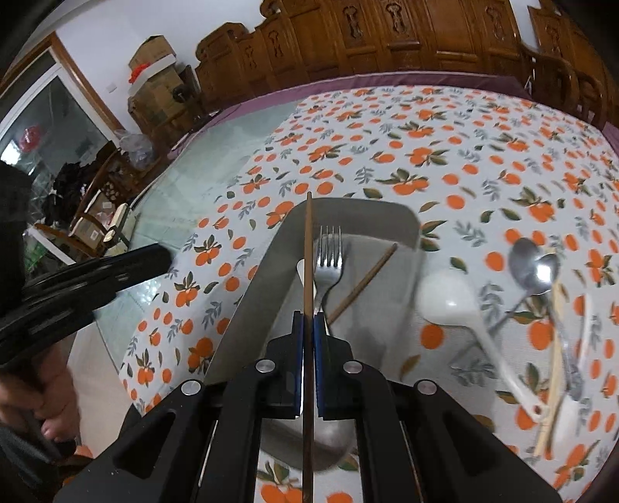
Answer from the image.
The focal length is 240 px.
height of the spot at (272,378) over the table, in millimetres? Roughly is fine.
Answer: 121 millimeters
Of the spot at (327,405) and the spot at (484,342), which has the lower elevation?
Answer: the spot at (484,342)
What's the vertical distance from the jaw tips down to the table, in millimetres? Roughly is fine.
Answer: 77 millimeters
